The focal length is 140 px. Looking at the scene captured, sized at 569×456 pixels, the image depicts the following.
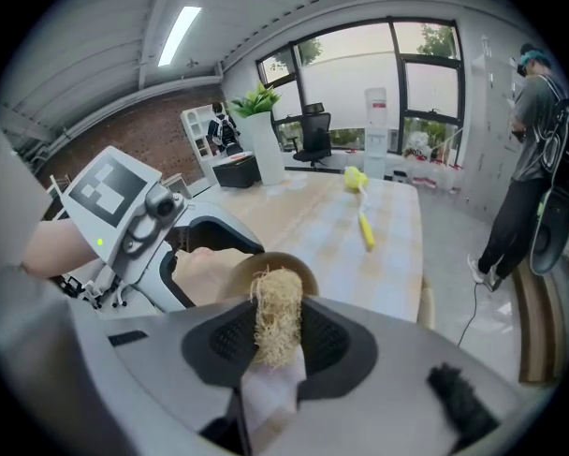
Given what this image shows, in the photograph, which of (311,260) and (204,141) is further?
(204,141)

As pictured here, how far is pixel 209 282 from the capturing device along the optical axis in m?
0.22

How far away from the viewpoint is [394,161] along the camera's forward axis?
161.0cm

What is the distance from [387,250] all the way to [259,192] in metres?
0.39

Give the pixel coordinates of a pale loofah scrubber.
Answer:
[277,314]

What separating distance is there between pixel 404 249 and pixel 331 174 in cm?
34.4

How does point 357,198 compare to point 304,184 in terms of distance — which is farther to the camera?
point 304,184

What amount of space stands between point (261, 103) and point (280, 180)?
249mm

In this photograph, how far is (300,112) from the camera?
234.7 centimetres

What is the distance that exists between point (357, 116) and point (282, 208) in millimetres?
2648

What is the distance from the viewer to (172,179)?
7.395ft

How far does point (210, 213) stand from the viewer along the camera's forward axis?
0.15 metres

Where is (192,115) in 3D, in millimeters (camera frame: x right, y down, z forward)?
(-1956, -2373, 2175)

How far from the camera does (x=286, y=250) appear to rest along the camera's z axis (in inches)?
9.55

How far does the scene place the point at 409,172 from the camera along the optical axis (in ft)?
5.01

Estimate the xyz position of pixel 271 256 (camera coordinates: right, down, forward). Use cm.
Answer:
(-1.5, 3.4, 16.9)

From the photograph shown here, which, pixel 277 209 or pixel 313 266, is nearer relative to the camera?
pixel 313 266

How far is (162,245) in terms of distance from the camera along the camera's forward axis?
0.360 feet
